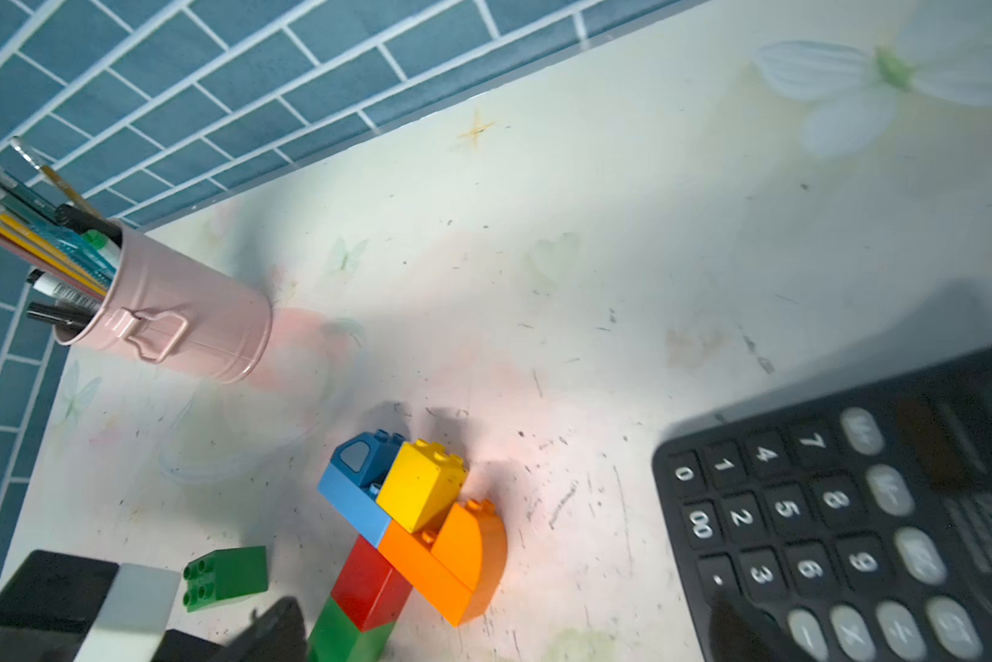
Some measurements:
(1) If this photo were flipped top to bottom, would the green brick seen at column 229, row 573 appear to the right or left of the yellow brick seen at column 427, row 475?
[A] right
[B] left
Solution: B
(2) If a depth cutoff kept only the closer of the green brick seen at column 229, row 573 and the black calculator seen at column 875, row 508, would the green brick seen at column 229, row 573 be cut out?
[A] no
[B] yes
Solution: B
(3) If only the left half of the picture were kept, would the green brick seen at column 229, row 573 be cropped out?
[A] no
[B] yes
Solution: A
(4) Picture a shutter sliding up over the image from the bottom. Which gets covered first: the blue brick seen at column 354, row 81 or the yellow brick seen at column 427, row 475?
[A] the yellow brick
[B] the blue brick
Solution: A
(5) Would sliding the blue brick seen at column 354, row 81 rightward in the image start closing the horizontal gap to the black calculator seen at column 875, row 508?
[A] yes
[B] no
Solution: A
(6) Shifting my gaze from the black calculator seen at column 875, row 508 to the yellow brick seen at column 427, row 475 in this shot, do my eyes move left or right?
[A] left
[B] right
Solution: A
